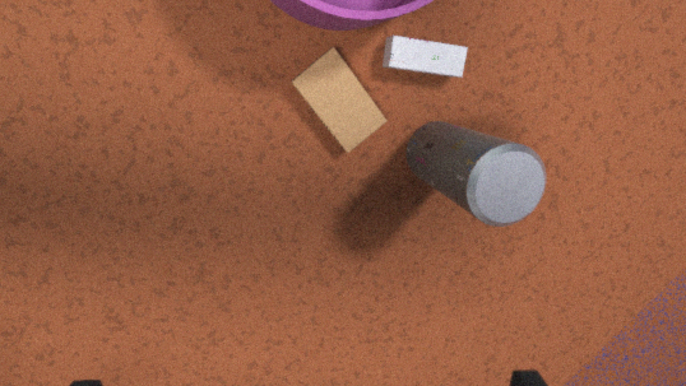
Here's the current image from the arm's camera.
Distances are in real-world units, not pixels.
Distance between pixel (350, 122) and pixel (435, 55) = 84 mm
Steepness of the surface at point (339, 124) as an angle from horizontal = 0 degrees
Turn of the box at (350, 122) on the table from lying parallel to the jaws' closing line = 53 degrees
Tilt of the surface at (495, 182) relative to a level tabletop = 0 degrees
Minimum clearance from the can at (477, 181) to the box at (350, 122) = 29 mm
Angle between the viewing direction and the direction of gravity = 18 degrees
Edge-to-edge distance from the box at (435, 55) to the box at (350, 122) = 24 mm
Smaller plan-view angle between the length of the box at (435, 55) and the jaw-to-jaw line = 8 degrees
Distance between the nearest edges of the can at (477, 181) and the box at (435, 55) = 37 mm
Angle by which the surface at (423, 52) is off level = 0 degrees
